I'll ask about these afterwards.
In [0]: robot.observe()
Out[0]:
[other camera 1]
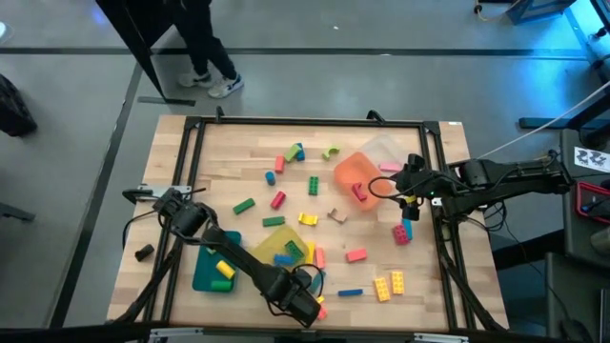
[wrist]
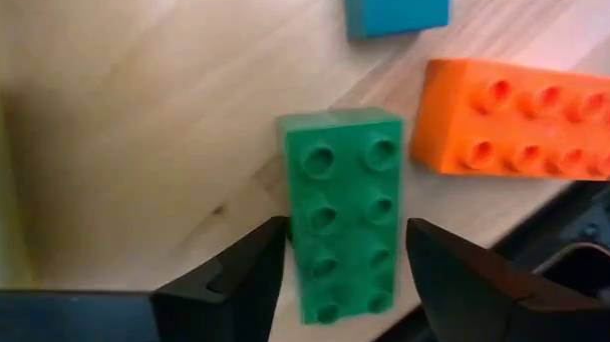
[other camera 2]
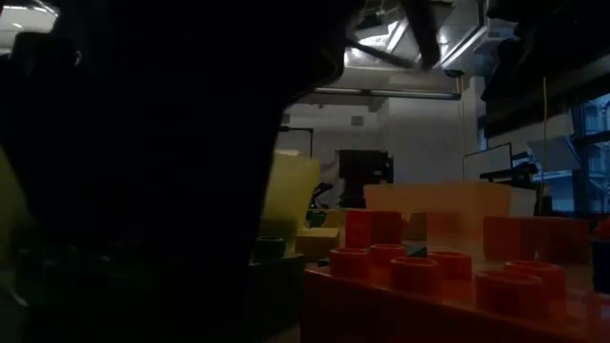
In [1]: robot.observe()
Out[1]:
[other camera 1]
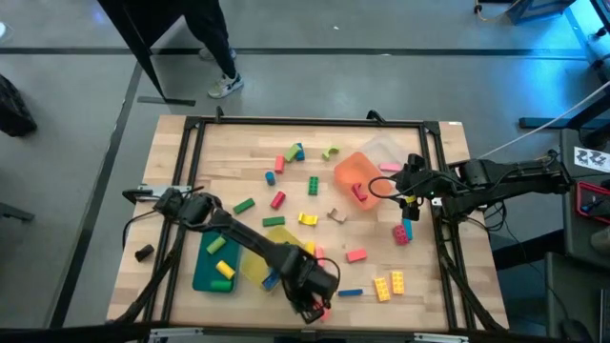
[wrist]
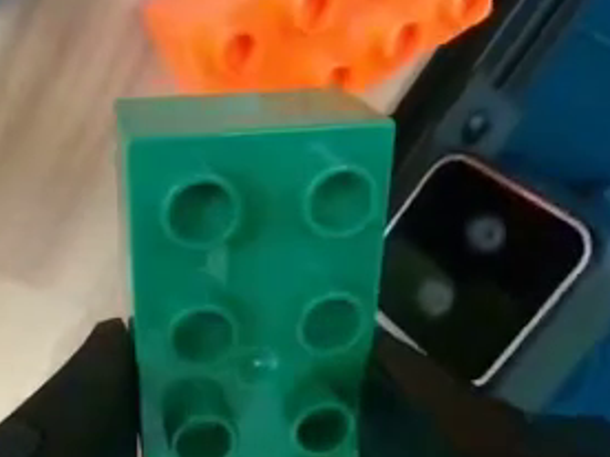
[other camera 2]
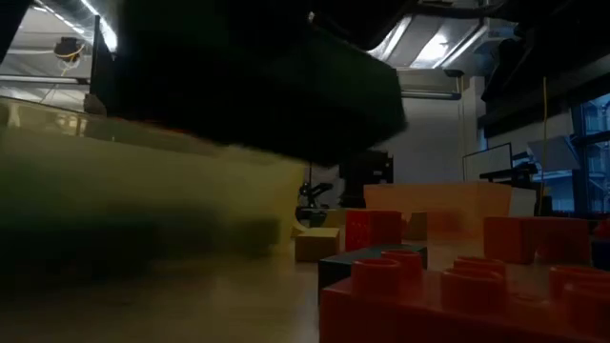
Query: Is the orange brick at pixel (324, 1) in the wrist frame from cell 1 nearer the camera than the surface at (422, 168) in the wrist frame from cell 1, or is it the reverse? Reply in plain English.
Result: Looks like the orange brick at pixel (324, 1) in the wrist frame from cell 1.
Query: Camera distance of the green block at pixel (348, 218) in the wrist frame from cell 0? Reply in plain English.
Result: The green block at pixel (348, 218) in the wrist frame from cell 0 sits about 9.3 centimetres away.
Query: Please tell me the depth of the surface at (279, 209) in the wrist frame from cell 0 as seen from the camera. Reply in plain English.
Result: 10.7 centimetres from the camera.
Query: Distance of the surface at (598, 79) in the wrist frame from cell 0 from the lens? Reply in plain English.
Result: Close to 9.0 centimetres.
